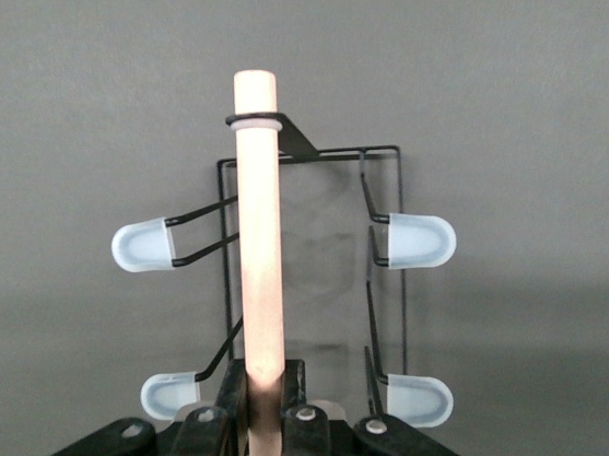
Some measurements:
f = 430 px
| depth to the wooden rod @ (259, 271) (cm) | 13.8 |
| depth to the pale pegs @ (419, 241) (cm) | 15.4 |
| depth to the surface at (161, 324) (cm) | 33.7 |
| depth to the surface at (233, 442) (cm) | 12.3 |
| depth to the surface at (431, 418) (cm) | 16.0 |
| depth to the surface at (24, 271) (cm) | 33.4 |
